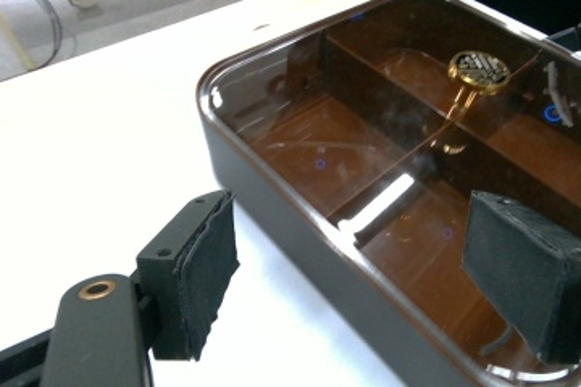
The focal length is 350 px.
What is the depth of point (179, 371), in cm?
17.9
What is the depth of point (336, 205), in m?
0.241
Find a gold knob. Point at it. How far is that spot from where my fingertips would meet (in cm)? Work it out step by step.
Where the fingertips would meet: at (349, 216), depth ≈ 11.4 cm
Gold knob: at (480, 68), depth ≈ 19.3 cm
Ahead = object depth − fingertip depth = 19.3 − 11.4 = 7.9 cm
Right of the fingertips ≈ 7.9 cm
Down from the fingertips ≈ -7.7 cm
Distance = √(ahead² + right² + down²) = √(7.9² + 7.9² + (-7.7)²) = 13.6 cm
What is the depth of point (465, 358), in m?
0.128
